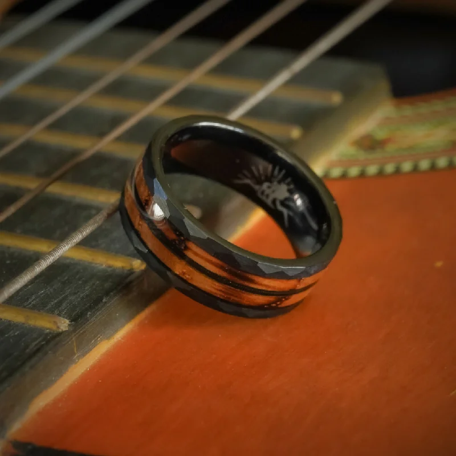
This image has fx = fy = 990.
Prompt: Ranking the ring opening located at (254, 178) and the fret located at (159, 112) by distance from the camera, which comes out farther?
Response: The fret, it's more distant.

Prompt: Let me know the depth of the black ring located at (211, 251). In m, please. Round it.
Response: About 0.09 metres.

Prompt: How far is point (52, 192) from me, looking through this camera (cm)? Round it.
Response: It's roughly 11 centimetres from the lens.

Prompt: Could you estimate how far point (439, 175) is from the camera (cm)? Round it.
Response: Close to 12 centimetres.

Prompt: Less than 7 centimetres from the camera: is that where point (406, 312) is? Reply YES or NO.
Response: NO

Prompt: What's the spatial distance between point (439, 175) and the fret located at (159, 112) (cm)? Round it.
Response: It's about 4 centimetres.

